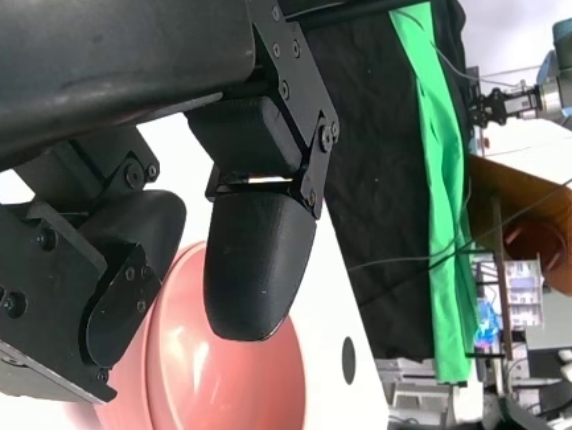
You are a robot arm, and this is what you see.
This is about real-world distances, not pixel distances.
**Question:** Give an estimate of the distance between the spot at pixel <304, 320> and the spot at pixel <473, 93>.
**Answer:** I'd say 1.011m.

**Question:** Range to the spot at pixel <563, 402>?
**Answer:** Somewhere near 2.839m.

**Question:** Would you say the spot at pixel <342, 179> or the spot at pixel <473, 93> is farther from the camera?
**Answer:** The spot at pixel <473, 93> sits farther back.

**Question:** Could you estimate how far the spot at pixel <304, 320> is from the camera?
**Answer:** The camera is 0.541m from the spot at pixel <304, 320>.

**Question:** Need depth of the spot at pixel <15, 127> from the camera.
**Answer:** The camera is 0.058m from the spot at pixel <15, 127>.

